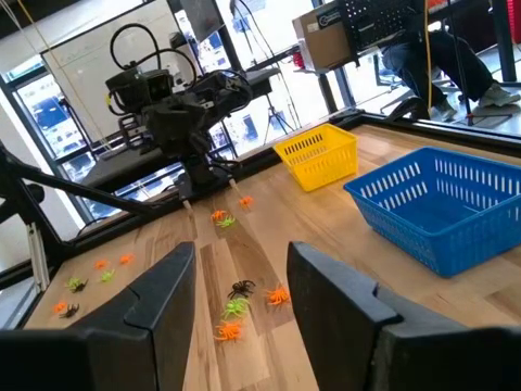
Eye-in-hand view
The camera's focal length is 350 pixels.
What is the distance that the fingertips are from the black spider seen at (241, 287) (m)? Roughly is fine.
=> Approximately 0.33 meters
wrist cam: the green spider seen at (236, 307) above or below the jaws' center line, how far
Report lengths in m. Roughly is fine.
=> 0.20 meters down
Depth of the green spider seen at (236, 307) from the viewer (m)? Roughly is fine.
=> Approximately 0.39 meters
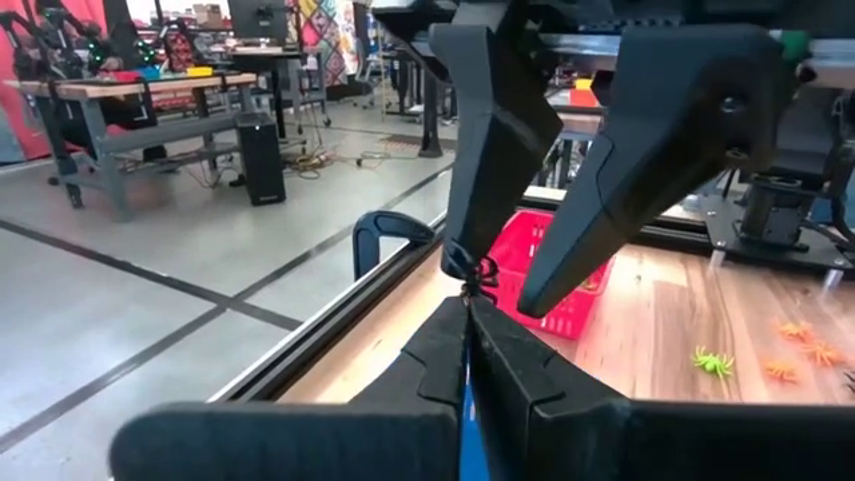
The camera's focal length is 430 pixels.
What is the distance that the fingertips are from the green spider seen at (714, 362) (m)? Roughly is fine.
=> Approximately 0.33 meters
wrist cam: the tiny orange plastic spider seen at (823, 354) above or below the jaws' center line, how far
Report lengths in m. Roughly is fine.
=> 0.15 meters down
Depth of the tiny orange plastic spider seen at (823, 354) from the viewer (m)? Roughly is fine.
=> Approximately 0.35 meters
